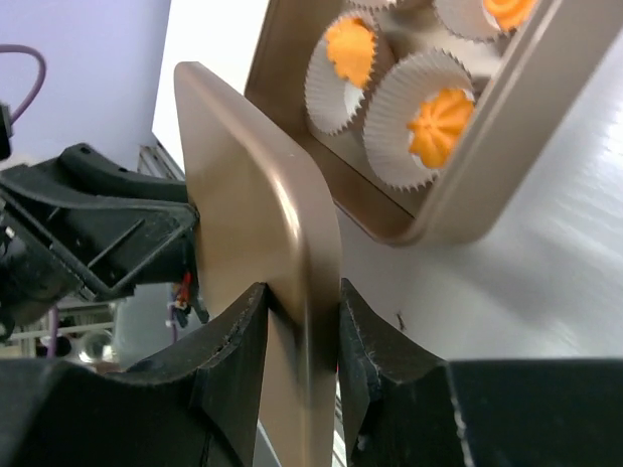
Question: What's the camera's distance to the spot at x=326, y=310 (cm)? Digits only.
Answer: 11.8

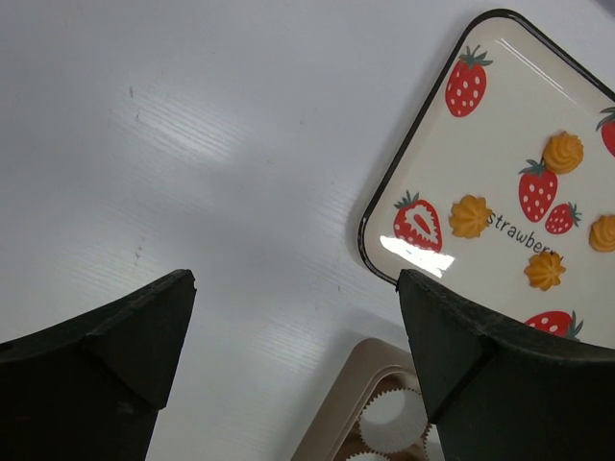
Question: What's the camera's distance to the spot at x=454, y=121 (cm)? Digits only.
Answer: 34.9

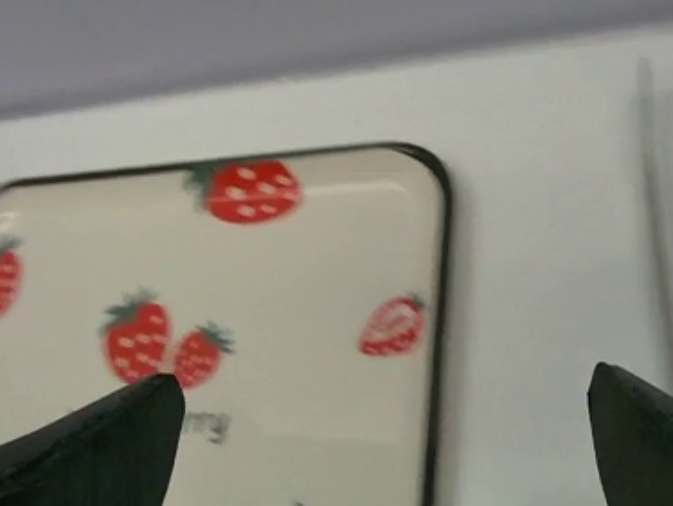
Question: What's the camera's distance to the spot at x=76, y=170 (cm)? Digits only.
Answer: 51.7

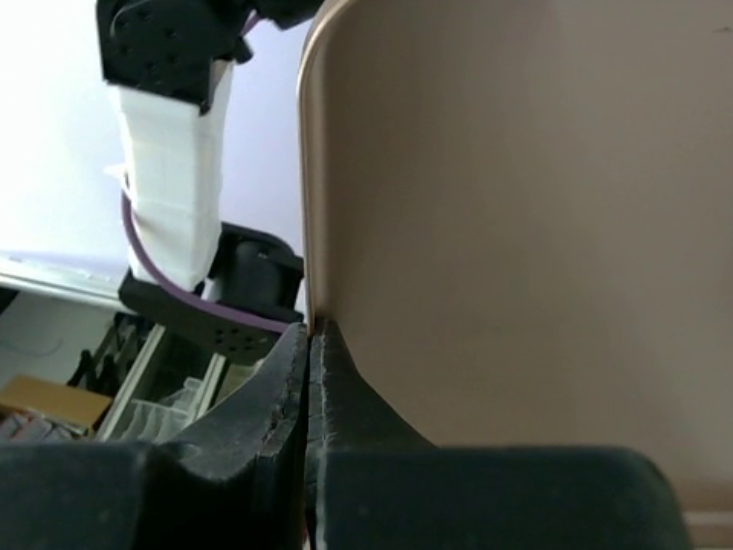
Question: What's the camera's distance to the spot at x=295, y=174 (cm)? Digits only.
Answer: 75.1

